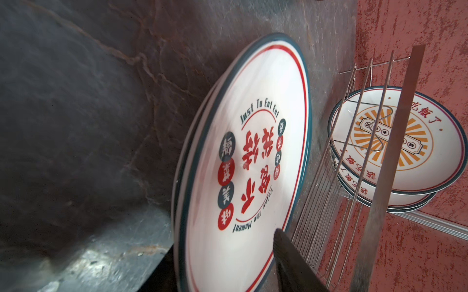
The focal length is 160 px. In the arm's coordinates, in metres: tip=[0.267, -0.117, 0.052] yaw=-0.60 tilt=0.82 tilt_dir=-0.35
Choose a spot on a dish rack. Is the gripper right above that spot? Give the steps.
Dish rack: pixel (312, 236)
Where the gripper would land: (204, 219)
Offset right in the picture ≈ 0.323 m
Offset up in the picture ≈ -0.242 m
Picture right, in the arm's axes = (cos(yaw), sin(yaw)) = (cos(-0.60), sin(-0.60)) = (0.825, -0.565)
Picture up, in the arm's axes = (-sin(yaw), cos(yaw)) = (0.565, 0.825)
Move = offset right × picture right + offset up × picture up = 0.323 × (0.825, -0.565) + (-0.242) × (0.565, 0.825) = (0.130, -0.382) m
New position = tip + move = (0.267, -0.117) + (0.130, -0.382) = (0.397, -0.499) m
Length of the move = √(0.130² + (-0.382)²) = 0.404 m
Lined up (within 0.02 m)? 0.404 ≥ 0.02, so no
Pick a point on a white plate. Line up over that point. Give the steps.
White plate: pixel (421, 151)
Where the gripper would land: (204, 219)
Offset right in the picture ≈ 0.328 m
Offset up in the picture ≈ -0.006 m, ignoring height (the point only appears above the landing spot because of the viewpoint)
Picture right, in the arm's axes = (cos(yaw), sin(yaw)) = (cos(-0.60), sin(-0.60)) = (0.825, -0.565)
Picture up, in the arm's axes = (-sin(yaw), cos(yaw)) = (0.565, 0.825)
Move = offset right × picture right + offset up × picture up = 0.328 × (0.825, -0.565) + (-0.006) × (0.565, 0.825) = (0.267, -0.190) m
New position = tip + move = (0.267, -0.117) + (0.267, -0.190) = (0.534, -0.307) m
Length of the move = √(0.267² + (-0.190)²) = 0.328 m
Lined up already (within 0.02 m)? 0.328 ≥ 0.02, so no
